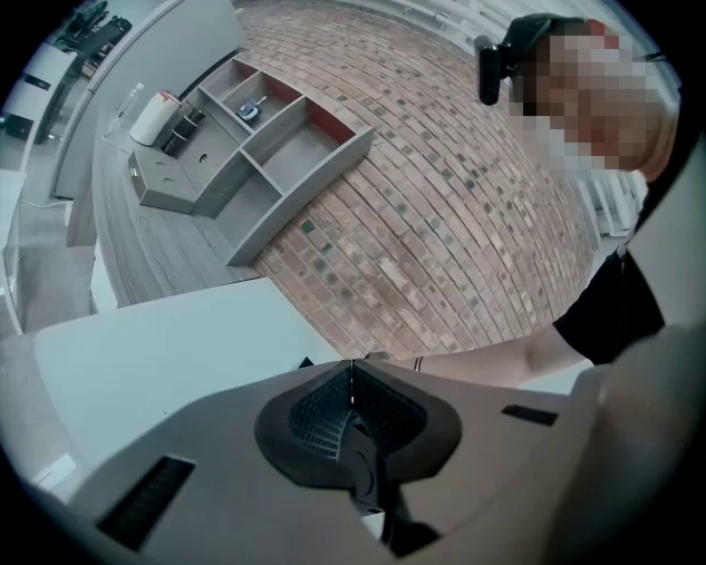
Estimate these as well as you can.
So how far away from us is pixel (271,167) in this picture?
a. 20.5 cm
b. 13.0 cm
c. 51.2 cm
d. 32.4 cm
Answer: c
In the actual world, pixel (447,214) is how far from pixel (419,270)?
a. 23.3 cm
b. 6.3 cm
c. 15.1 cm
d. 9.7 cm
Answer: a
depth from camera for pixel (410,268)
a. 56.9 cm
b. 116.4 cm
c. 39.8 cm
d. 81.4 cm
Answer: a
